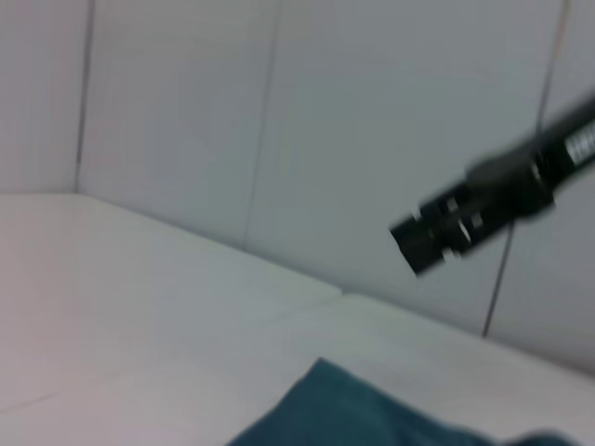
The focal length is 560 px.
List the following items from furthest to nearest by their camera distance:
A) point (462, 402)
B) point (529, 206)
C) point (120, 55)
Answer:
point (120, 55) → point (462, 402) → point (529, 206)

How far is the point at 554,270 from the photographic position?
0.64 metres

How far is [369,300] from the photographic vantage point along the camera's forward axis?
0.73m

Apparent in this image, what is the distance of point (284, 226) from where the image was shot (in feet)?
2.80

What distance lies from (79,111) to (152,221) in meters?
0.27

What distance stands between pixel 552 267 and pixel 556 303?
4.2 centimetres

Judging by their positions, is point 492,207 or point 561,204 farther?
point 561,204

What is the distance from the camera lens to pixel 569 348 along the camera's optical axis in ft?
2.13

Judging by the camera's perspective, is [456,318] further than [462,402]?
Yes

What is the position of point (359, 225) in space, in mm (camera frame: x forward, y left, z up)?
(780, -94, 1)

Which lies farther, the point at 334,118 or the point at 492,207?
the point at 334,118

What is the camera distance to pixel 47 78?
3.207 ft

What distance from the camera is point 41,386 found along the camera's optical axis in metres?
0.40

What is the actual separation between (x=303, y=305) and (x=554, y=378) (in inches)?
10.94

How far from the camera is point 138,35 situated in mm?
965

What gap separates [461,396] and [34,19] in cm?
86.2

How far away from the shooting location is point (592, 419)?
0.52 meters

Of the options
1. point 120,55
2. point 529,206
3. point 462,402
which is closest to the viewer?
point 529,206

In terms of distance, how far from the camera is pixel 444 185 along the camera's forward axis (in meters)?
0.70

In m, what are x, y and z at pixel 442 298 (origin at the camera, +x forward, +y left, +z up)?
(0.725, -0.193, -0.093)

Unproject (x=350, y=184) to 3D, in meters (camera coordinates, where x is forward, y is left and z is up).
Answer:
(0.781, -0.082, 0.058)

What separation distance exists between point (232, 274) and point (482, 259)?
312mm

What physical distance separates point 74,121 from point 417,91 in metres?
0.64
